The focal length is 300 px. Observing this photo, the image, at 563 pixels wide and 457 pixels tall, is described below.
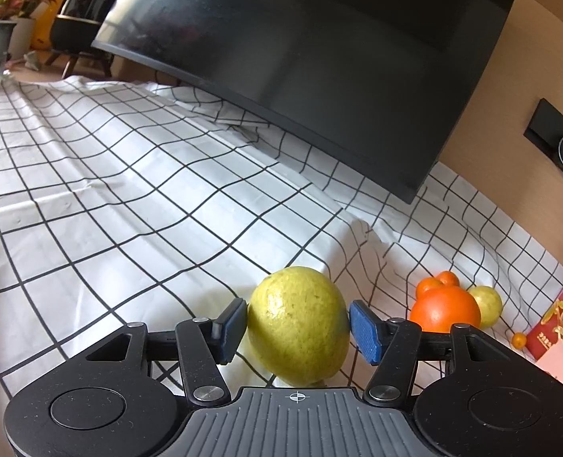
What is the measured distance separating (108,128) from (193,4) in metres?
0.301

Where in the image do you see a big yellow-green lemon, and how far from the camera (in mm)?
(298,324), 128 mm

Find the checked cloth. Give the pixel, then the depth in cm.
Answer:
(136, 194), 25.4 cm

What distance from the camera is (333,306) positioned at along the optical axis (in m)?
0.135

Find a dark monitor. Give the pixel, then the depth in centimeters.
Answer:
(315, 71), 36.8 centimeters

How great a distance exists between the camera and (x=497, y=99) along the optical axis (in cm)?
38.5

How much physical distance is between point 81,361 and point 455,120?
1.361 feet

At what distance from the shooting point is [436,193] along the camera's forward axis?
0.466 meters

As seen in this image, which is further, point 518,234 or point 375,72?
point 518,234

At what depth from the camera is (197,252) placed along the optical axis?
0.224 metres

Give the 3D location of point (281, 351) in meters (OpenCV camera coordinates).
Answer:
(0.000, 0.055, 0.127)

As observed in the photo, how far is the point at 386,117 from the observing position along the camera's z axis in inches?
13.71

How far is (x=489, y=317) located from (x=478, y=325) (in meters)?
0.147

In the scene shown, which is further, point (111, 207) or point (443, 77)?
point (443, 77)

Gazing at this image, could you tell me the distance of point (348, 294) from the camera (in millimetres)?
269

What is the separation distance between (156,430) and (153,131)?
1.118 feet

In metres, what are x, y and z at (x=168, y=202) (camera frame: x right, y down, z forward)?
(-0.104, -0.024, 0.259)

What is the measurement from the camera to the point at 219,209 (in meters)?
0.262

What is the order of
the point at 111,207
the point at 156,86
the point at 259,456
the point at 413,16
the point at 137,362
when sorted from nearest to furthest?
the point at 259,456 < the point at 137,362 < the point at 111,207 < the point at 413,16 < the point at 156,86

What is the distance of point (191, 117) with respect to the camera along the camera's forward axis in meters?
0.386
